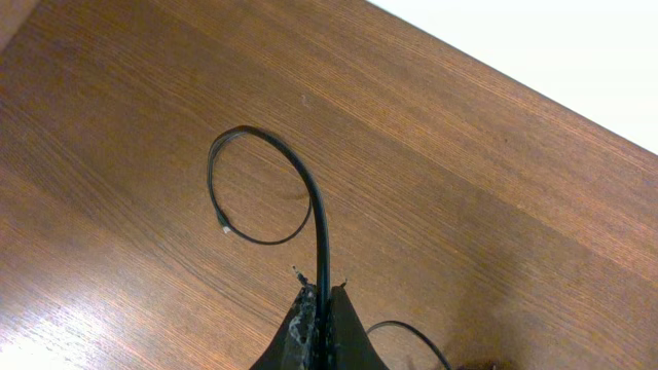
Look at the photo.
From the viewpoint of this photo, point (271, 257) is 39.8 cm away.
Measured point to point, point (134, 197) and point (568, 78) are 53.8 cm apart.
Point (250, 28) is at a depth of 44.1 cm.
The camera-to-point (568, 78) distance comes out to 38.6 cm.
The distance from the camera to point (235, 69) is 43.2 cm.
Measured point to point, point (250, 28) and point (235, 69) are 6.1 cm apart.
